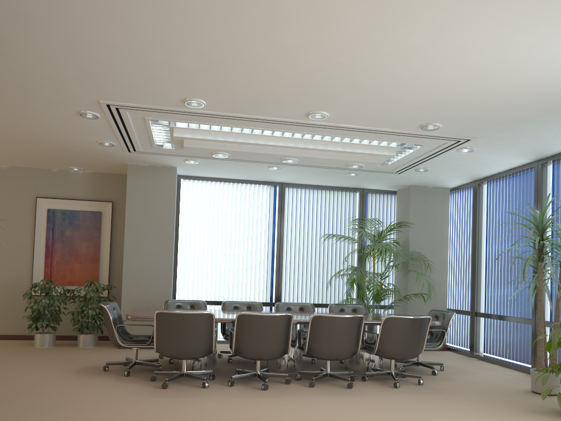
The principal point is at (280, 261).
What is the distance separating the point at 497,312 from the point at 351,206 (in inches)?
130

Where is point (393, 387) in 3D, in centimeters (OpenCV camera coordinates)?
(133, 148, 567)

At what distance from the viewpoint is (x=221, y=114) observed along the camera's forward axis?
5.35 metres

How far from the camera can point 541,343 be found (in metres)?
5.60

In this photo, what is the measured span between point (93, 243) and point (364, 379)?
5.47 meters

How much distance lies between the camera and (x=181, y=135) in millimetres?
5971

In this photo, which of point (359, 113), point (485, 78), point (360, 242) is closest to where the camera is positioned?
point (485, 78)

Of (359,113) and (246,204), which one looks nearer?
(359,113)

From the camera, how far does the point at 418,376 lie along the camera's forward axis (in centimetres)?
590

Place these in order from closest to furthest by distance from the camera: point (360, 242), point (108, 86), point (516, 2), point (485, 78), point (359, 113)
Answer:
1. point (516, 2)
2. point (485, 78)
3. point (108, 86)
4. point (359, 113)
5. point (360, 242)

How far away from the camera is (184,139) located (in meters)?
6.09

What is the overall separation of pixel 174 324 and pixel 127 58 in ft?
8.62

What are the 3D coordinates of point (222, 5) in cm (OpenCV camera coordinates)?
(-39, -171, 322)

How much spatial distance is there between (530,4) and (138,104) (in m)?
3.74

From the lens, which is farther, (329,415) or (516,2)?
(329,415)

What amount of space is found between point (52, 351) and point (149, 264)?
6.45 feet

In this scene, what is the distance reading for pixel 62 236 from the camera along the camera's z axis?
8.59 m

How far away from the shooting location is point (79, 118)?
18.8 ft

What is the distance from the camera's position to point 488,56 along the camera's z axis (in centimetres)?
381

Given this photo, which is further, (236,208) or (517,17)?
(236,208)

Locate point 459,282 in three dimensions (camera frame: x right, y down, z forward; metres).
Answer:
(3.34, 0.37, 8.99)

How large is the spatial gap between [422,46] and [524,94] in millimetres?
1466

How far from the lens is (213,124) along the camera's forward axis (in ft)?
18.8
